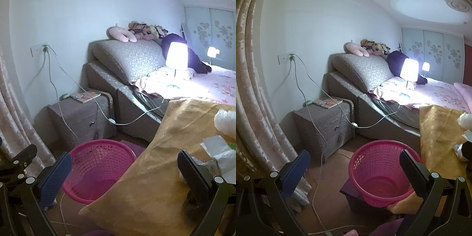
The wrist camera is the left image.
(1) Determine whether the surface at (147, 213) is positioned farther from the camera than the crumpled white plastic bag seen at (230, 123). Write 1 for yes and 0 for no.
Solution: 0
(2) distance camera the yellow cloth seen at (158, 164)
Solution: Roughly 22.8 cm.
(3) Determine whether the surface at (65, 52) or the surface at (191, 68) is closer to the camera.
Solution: Pretty sure it's the surface at (65, 52).
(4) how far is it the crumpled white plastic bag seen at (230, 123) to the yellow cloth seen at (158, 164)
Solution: Estimated: 20.3 cm.
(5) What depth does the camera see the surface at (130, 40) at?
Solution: 122.5 cm from the camera.
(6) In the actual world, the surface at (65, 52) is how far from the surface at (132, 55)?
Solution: Estimated: 61.5 cm.
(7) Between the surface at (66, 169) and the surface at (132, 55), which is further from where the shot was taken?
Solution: The surface at (132, 55) is further.
